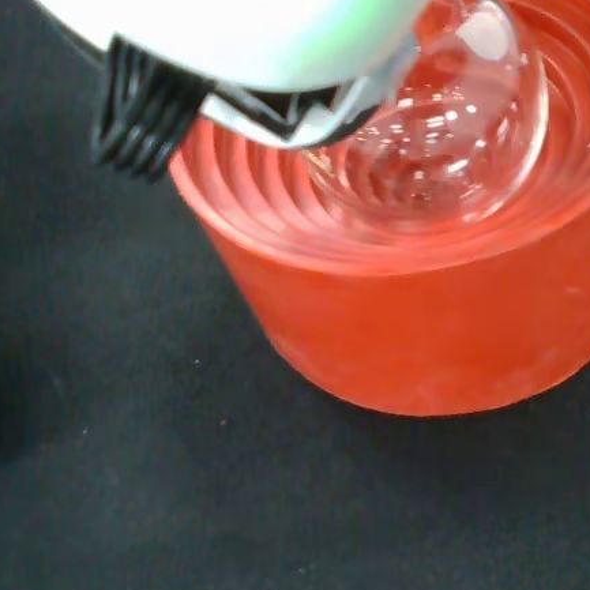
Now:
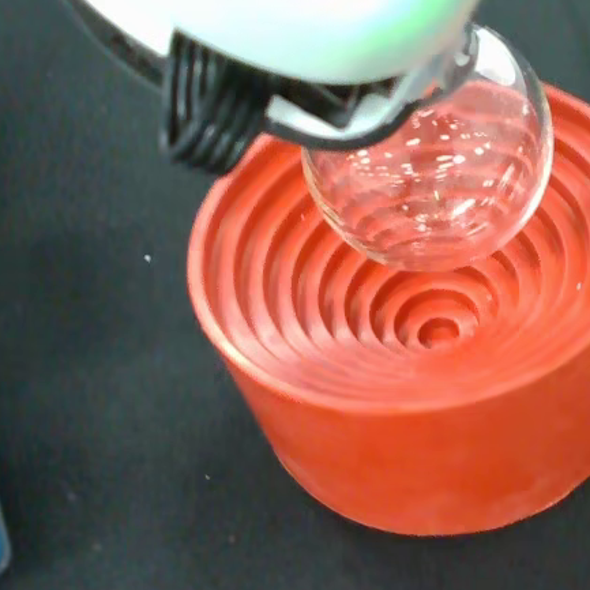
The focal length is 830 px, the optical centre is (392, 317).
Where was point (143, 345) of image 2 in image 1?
[127, 228]
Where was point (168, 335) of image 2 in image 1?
[153, 218]
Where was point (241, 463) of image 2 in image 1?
[232, 347]
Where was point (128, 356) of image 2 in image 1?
[112, 240]
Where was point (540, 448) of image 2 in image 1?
[546, 318]
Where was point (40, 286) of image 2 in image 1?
[17, 170]
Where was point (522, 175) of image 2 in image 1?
moved
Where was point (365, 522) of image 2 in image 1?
[362, 403]
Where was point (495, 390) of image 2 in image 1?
[497, 248]
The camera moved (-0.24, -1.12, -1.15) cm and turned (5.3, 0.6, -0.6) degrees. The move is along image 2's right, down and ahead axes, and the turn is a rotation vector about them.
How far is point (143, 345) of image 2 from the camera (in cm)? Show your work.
Same point in image 1: (127, 228)
Lens distortion: small
Without the rotation = (127, 228) rotated by (-5.3, -0.6, 0.6) degrees = (119, 302)
Parallax in y = 302 - 345 = -43 px
Pixels from centre = 302 - 317 = -15 px
Depth = (focal length × move down - pixels from centre × move ahead) / parallax = (830 × (-1.12) - (-15) × (-1.15)) / (-43) = (-929.6 - 17.25) / (-43) = -946.85 / (-43) = 22.0 cm
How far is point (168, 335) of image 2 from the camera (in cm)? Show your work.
Same point in image 1: (153, 218)
Lens distortion: small
Without the rotation = (153, 218) rotated by (-5.3, -0.6, 0.6) degrees = (146, 293)
Parallax in y = 293 - 335 = -42 px
Pixels from centre = 293 - 317 = -24 px
Depth = (focal length × move down - pixels from centre × move ahead) / parallax = (830 × (-1.12) - (-24) × (-1.15)) / (-42) = (-929.6 - 27.6) / (-42) = -957.2 / (-42) = 22.8 cm
